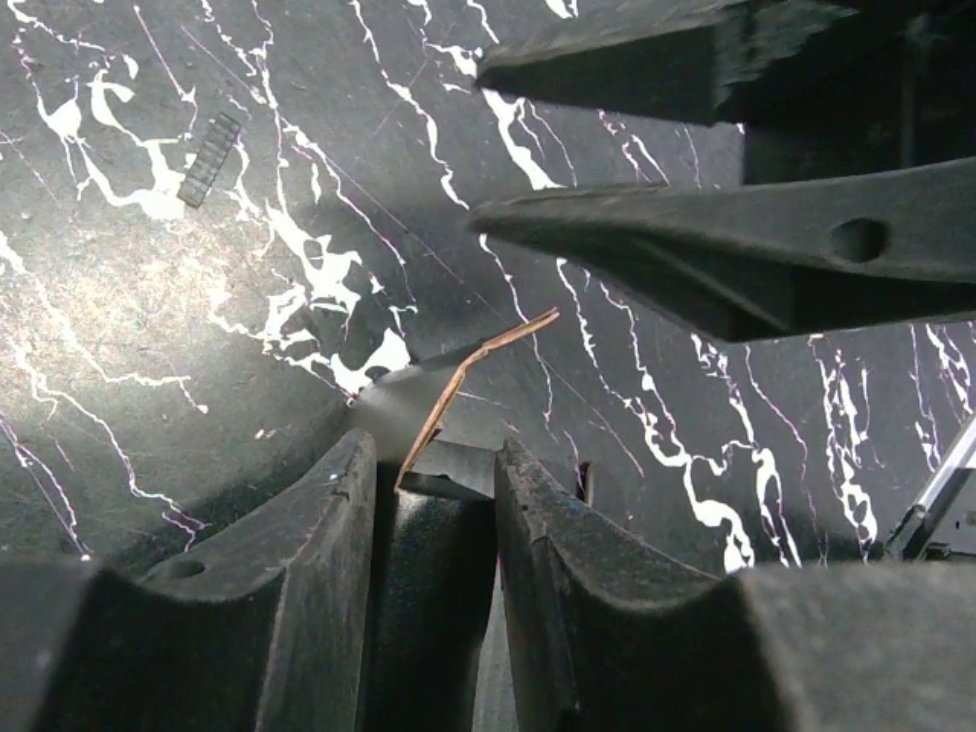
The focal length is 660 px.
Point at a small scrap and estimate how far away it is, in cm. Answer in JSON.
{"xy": [224, 128], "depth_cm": 19.2}
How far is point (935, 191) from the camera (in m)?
0.106
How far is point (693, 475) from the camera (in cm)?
29.2
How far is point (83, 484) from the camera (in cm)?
16.8
